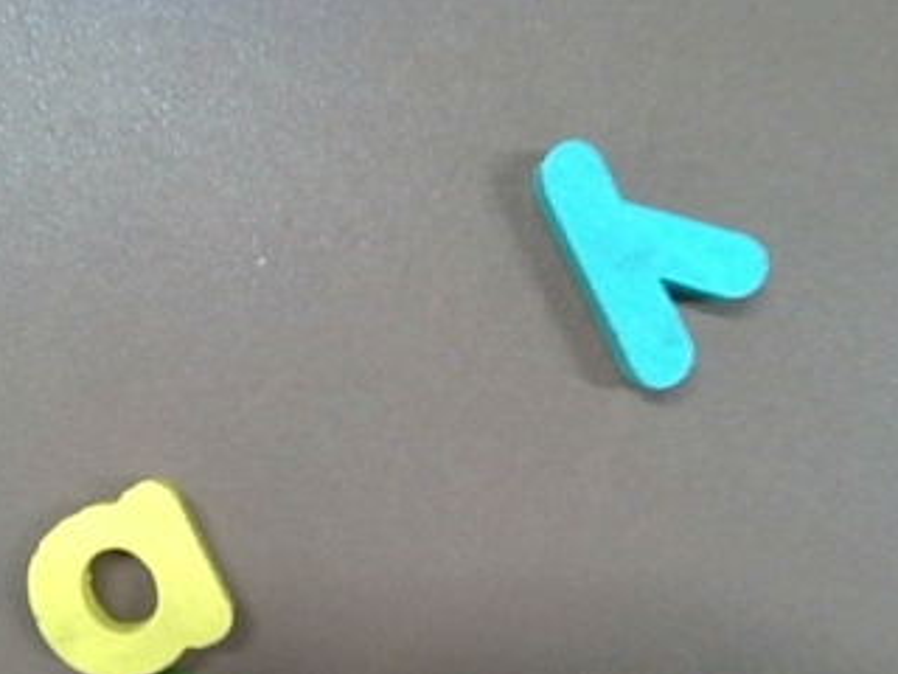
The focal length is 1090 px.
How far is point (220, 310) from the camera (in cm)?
15.3
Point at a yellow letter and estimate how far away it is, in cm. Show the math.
Position in the image: (150, 526)
Edge pixels: (41, 631), (206, 548)
Span in the image = sqrt((206 - 41)^2 + (631 - 548)^2) = 185 px
True span ≈ 2.6 cm
Distance = focal length * true span / span in the image = 1090 * 2.6 / 185 = 15.3 cm
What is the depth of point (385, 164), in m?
0.151
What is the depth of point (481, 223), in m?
0.152
